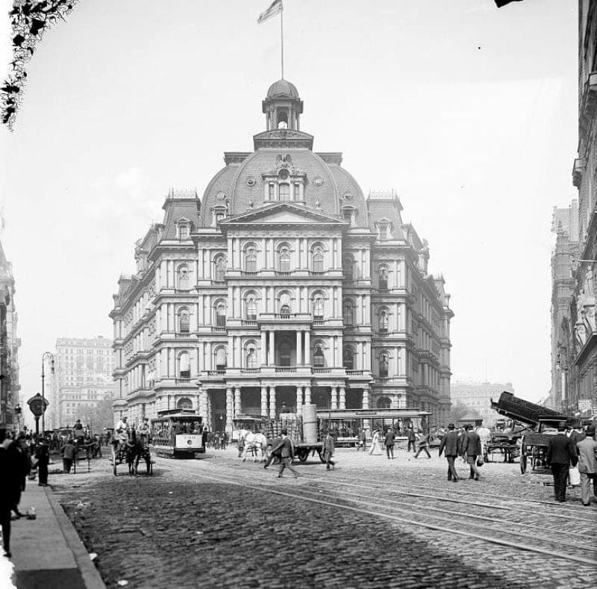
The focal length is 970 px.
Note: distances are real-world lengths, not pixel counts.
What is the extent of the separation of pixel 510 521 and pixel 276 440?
1521cm

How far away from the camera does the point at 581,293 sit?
62.4 metres

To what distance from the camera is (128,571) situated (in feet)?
37.2

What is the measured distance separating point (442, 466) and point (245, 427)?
41.7 metres

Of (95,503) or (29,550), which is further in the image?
(95,503)

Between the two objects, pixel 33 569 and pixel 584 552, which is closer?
pixel 33 569

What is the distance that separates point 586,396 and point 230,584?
2138 inches

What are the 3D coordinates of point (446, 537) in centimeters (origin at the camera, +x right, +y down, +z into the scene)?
(210, 344, 1372)

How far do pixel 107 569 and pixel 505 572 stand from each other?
4674mm

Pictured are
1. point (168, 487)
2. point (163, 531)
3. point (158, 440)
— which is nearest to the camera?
point (163, 531)

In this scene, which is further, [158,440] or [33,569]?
[158,440]

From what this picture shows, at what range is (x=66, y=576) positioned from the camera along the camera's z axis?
9.67m

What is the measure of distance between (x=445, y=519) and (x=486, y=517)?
84 cm

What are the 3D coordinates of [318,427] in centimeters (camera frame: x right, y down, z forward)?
(117, 786, 5734)

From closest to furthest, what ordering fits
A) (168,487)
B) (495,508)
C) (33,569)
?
(33,569) < (495,508) < (168,487)

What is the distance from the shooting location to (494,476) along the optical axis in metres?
29.0

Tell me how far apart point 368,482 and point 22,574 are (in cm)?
1734

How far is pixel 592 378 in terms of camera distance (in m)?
52.4

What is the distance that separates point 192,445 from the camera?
1847 inches

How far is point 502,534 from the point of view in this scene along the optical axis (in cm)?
1409

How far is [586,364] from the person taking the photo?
2244 inches

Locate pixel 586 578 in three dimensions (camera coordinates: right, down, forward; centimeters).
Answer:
(317, 311, 1064)

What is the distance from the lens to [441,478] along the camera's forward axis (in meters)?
27.9
